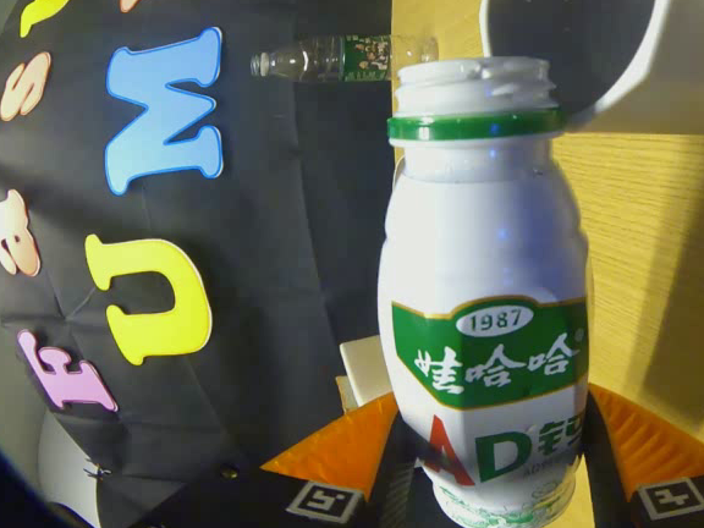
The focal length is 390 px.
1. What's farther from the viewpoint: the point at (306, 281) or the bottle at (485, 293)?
the point at (306, 281)
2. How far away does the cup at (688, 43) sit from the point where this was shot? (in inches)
1.8 inches
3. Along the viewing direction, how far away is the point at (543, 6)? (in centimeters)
10.3 centimeters
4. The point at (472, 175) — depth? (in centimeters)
7.5 centimeters
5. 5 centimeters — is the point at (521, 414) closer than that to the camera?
no
